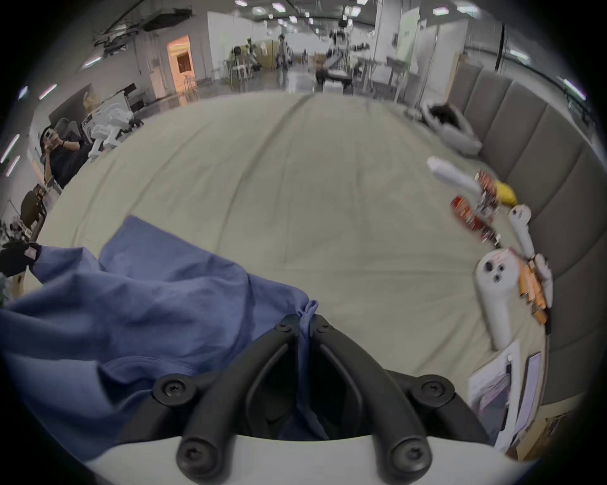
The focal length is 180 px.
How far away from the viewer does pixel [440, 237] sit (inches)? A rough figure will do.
8 in
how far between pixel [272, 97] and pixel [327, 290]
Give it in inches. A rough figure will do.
25 in
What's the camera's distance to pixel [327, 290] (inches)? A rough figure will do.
6 in
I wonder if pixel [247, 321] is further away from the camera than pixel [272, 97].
no
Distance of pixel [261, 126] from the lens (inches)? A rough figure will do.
13 in
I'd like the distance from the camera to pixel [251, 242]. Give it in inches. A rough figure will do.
7 in
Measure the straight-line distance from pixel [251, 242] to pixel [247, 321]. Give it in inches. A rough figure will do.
3 in
